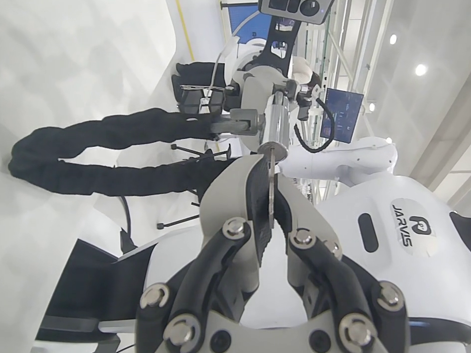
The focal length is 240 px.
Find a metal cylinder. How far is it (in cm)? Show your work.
Location: (276, 138)
Edges: (264, 124), (289, 128)
Size in the image = sqrt((289 - 264)**2 + (128 - 124)**2) = 25 px
True size ~ 1.6 cm
Depth = focal length * true size / size in the image = 240 * 1.6 / 25 = 15.4 cm
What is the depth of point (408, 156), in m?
4.465
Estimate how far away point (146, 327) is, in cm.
6.7
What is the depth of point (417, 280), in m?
0.326
